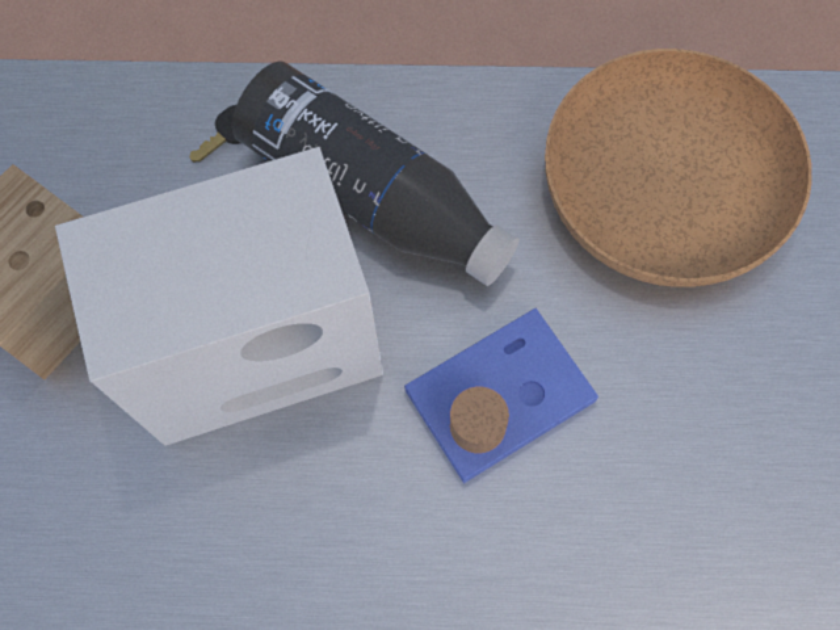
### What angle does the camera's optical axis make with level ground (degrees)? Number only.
69

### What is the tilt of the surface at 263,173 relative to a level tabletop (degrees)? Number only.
0

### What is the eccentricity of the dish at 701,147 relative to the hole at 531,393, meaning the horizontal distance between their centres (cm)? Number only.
15.4

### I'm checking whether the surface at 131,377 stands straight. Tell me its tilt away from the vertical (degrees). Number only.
0

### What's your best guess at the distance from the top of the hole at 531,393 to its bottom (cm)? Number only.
0.3

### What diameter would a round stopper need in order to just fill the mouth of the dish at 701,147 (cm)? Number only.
14.1

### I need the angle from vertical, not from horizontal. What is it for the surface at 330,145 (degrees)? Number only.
70

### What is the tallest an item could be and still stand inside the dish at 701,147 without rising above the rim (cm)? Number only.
2.2

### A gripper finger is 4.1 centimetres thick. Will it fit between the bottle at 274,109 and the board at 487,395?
no

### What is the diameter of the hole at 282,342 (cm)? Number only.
3.8

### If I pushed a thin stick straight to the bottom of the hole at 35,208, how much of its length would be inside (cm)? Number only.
0.8

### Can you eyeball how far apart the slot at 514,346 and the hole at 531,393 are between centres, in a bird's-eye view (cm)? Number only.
2.7

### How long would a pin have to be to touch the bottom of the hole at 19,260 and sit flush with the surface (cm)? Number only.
0.4

